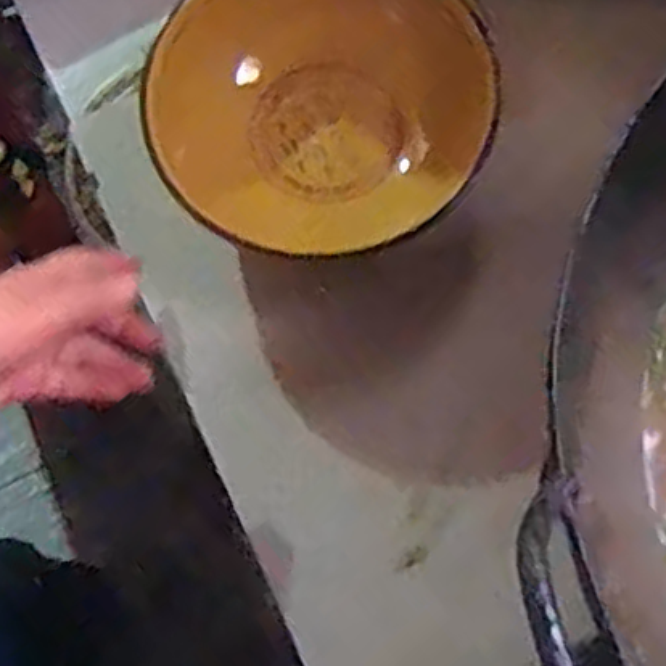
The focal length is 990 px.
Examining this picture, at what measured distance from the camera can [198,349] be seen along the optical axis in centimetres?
59.9

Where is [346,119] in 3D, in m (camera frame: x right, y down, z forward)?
(0.008, -0.137, 0.626)

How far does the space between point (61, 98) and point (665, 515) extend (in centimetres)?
48.2

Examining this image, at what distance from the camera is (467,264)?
613mm

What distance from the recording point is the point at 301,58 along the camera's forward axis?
2.010 feet

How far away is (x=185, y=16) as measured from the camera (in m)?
0.583

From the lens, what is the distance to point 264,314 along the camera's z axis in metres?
0.613

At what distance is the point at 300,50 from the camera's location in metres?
0.610

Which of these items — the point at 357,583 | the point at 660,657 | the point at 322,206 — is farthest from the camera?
the point at 322,206

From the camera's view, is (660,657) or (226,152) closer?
(660,657)

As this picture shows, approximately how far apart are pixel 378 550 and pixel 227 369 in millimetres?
136

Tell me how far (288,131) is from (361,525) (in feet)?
0.806

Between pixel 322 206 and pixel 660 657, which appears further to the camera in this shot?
pixel 322 206

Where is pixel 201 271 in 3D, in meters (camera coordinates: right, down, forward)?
(-0.082, -0.040, 0.615)

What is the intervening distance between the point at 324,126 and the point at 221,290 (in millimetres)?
125

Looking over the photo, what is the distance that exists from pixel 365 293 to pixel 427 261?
4.3 cm

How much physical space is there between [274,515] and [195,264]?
6.30 inches

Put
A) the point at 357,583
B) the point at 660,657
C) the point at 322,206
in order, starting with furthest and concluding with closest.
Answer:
the point at 322,206
the point at 357,583
the point at 660,657

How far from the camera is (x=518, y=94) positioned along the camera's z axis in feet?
2.089

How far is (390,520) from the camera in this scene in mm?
577

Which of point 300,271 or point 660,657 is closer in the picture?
point 660,657

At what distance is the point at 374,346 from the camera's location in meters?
0.614

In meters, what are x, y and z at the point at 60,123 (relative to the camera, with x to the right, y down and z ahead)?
(-0.194, -0.150, 0.684)
